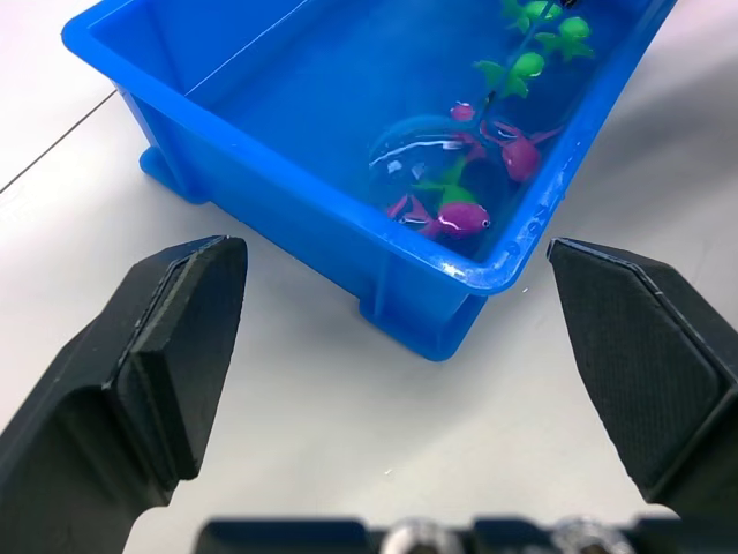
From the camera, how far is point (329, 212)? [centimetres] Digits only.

14.2

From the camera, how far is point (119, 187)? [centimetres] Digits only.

24.0

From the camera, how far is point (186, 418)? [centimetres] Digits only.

6.4

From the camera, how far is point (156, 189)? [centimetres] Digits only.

23.9

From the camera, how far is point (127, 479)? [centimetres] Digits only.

6.1

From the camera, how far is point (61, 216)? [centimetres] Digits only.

23.0

